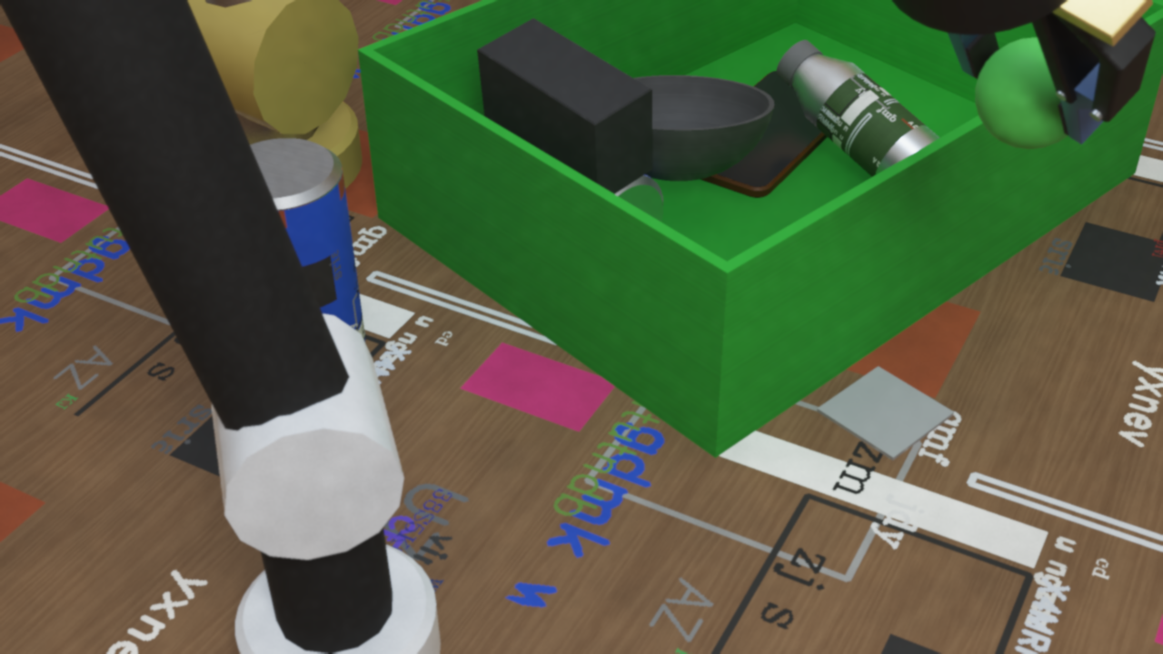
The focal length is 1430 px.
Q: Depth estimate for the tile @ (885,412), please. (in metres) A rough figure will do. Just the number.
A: 0.77
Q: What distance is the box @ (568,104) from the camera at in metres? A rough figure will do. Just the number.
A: 0.78
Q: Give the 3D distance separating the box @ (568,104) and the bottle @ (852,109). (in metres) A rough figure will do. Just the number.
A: 0.22
